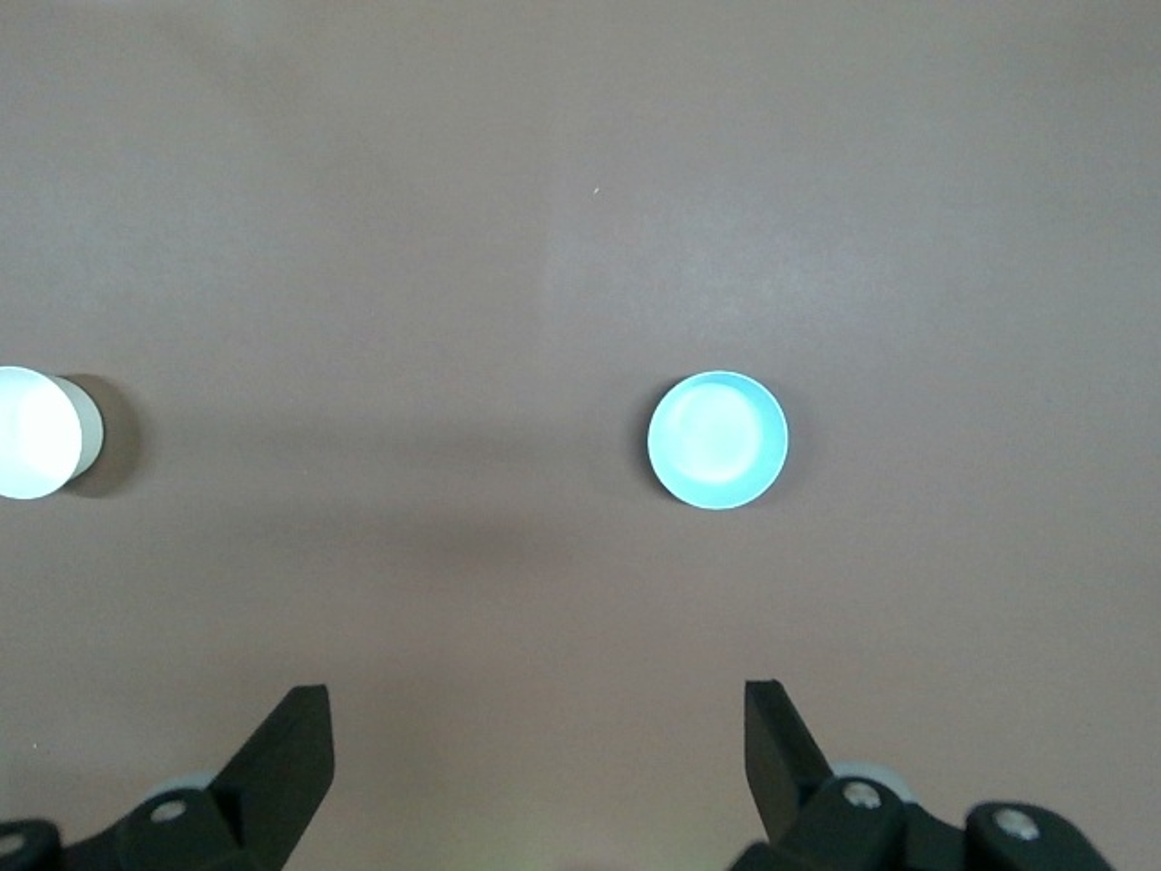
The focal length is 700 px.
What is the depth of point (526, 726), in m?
0.679
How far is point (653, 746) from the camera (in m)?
0.676
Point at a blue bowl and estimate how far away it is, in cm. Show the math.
Location: (721, 441)
Edge pixels: (646, 440), (788, 440)
Size in the image = 788 - 646 = 142 px
Real size ≈ 12.3 cm
Depth = focal length * real size / size in the image = 700 * 12.3 / 142 = 60.6 cm
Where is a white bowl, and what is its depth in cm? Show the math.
Location: (28, 434)
Edge pixels: (52, 376), (52, 492)
Size in the image = 492 - 376 = 116 px
Real size ≈ 10.2 cm
Depth = focal length * real size / size in the image = 700 * 10.2 / 116 = 61.6 cm
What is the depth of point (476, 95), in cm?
60.7
